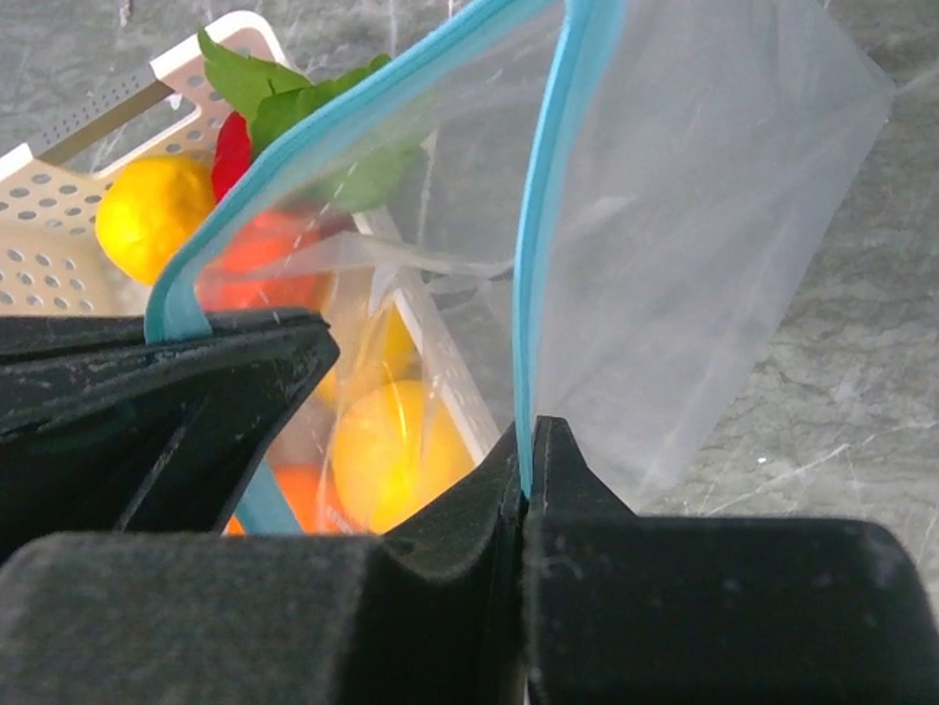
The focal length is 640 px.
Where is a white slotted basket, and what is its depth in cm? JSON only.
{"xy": [34, 268], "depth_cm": 36.8}
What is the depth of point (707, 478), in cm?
35.7
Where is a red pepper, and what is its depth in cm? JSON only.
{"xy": [232, 154], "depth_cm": 32.9}
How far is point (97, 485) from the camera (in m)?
0.115
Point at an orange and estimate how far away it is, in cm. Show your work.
Pixel: (154, 206)
Edges: (113, 260), (190, 157)
Apparent span = √((190 − 113)² + (260 − 157)²) = 129 px
True span ≈ 7.1 cm
Distance from the camera = focal length × true span / apparent span = 640 × 7.1 / 129 = 35.2 cm
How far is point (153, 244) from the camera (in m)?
0.340
